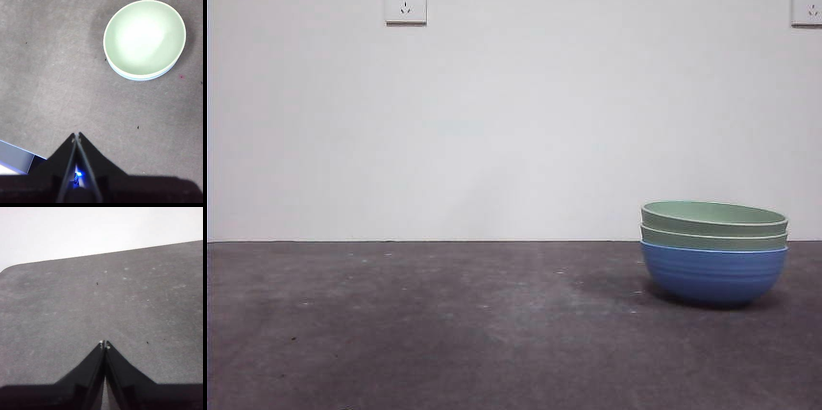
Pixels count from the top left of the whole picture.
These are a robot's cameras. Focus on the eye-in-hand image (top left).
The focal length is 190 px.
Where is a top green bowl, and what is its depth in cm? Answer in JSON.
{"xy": [144, 38], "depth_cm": 40.8}
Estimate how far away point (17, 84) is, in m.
0.480
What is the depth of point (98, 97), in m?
0.419
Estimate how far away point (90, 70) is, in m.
0.436
